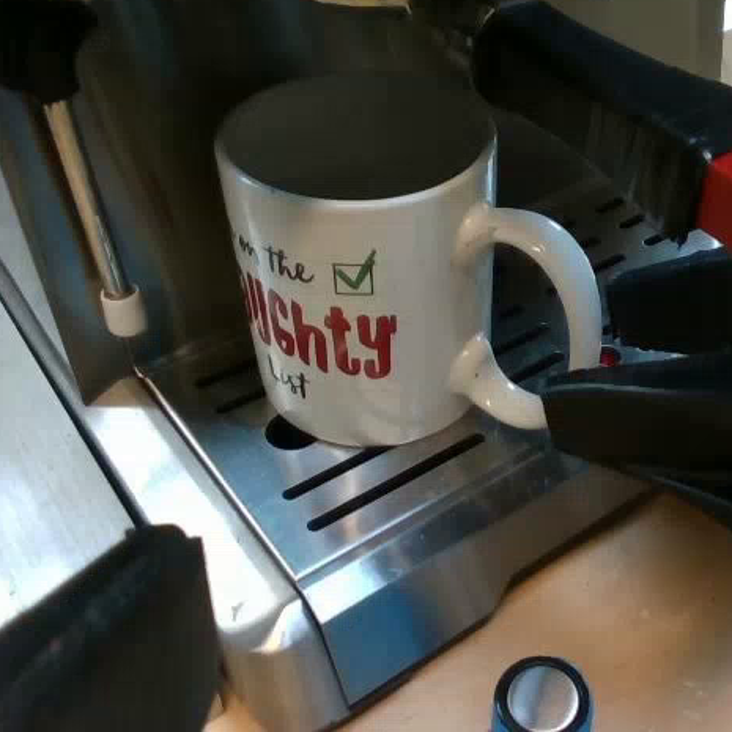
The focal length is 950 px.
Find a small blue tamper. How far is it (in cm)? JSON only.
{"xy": [540, 699], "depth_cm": 23.7}
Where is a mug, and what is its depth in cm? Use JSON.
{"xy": [354, 260], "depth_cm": 26.2}
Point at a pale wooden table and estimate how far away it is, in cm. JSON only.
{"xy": [693, 606], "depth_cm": 34.0}
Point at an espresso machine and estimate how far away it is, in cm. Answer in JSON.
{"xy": [166, 244], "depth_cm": 31.4}
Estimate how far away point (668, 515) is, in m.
0.37
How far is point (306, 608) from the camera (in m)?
0.27
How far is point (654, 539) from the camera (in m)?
0.36
